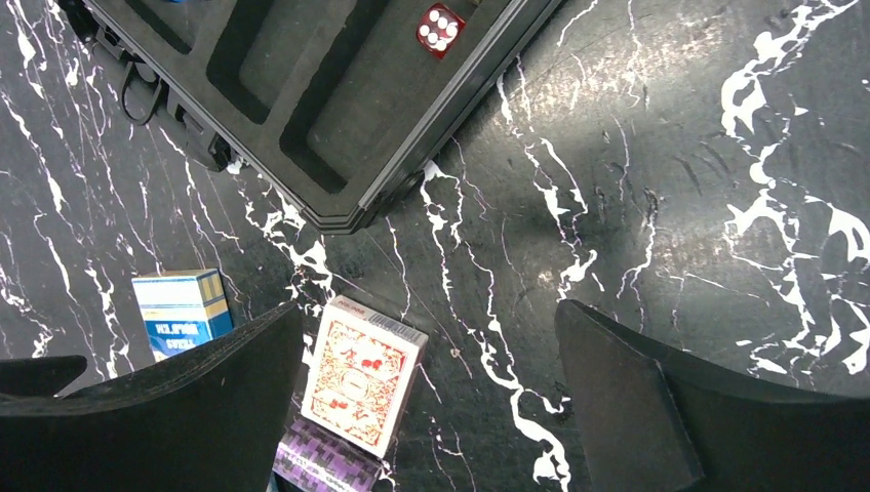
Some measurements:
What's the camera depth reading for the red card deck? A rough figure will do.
11 inches

